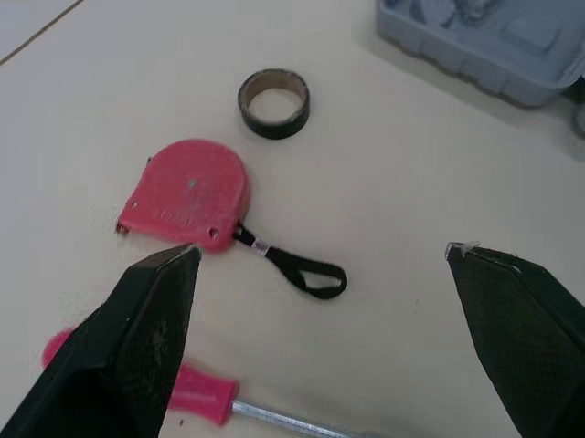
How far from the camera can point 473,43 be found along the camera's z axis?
0.703ft

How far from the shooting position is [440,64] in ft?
0.70

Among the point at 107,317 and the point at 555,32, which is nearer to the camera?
the point at 107,317

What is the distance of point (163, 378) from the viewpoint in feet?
0.24

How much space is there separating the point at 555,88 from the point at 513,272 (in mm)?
160

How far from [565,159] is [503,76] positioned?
2.21 inches

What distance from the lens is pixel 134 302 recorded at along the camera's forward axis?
65 millimetres

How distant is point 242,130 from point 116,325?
17.8cm

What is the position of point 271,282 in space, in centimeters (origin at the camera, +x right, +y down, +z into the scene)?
(-1.1, 3.3, 18.6)

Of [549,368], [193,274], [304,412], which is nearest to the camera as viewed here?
[549,368]

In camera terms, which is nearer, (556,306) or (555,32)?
(556,306)

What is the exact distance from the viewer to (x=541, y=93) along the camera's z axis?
0.613ft

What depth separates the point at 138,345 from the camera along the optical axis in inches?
2.44

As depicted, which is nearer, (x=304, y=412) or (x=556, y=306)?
(x=556, y=306)

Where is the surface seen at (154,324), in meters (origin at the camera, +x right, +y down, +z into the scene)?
(-0.026, 0.020, 0.068)

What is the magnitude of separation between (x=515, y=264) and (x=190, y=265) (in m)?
0.08

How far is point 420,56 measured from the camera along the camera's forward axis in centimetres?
22.2

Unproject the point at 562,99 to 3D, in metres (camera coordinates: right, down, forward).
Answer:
(0.153, -0.068, 0.202)

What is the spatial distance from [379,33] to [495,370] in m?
0.22

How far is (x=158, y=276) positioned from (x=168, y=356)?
0.02m

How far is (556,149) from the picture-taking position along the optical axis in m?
0.20

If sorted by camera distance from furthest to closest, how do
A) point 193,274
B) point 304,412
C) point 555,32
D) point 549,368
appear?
point 555,32 → point 304,412 → point 193,274 → point 549,368

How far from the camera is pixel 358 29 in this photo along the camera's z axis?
0.23 metres
